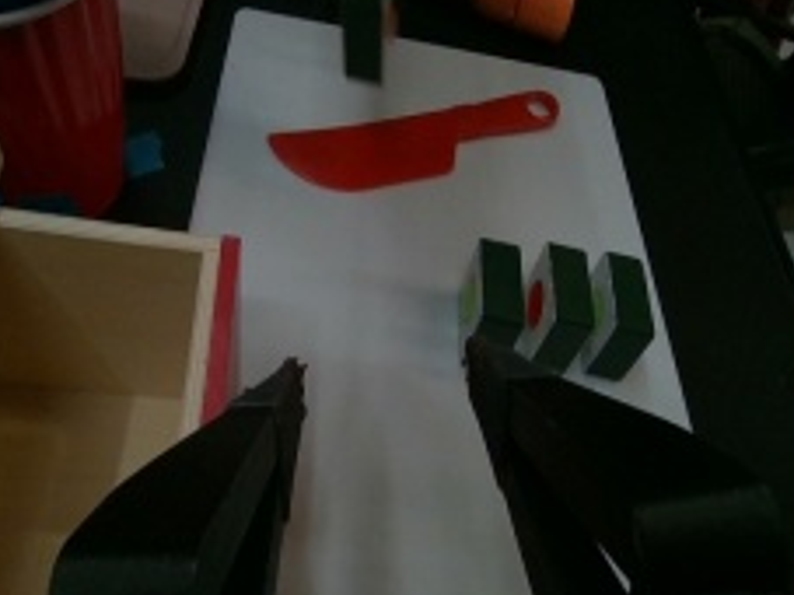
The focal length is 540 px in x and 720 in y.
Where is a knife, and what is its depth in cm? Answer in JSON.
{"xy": [407, 148], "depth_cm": 33.6}
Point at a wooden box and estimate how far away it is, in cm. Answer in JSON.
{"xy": [64, 355], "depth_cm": 21.3}
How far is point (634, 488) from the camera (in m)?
0.08
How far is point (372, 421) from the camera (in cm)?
25.8
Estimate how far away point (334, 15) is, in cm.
38.3
